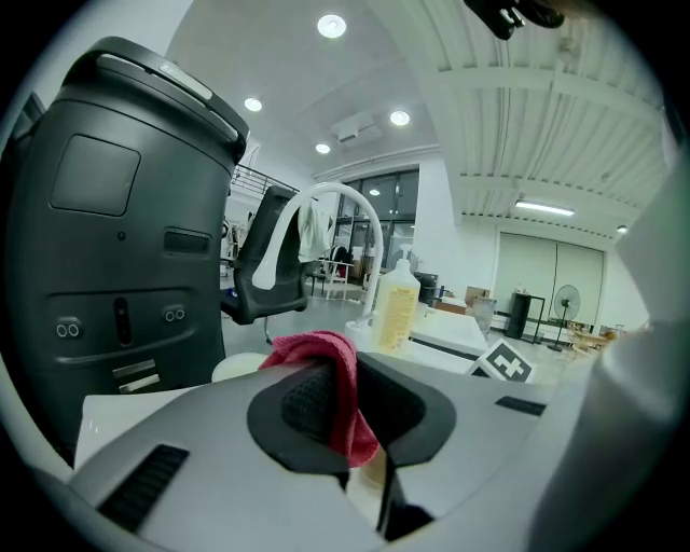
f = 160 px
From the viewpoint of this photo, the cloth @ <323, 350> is 0.3 feet away.
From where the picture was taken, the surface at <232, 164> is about 1.2 feet away.
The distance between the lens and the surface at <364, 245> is 19.1 feet.
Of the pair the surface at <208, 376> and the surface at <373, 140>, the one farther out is the surface at <373, 140>.
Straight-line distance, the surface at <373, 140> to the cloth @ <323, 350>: 21.7 feet.
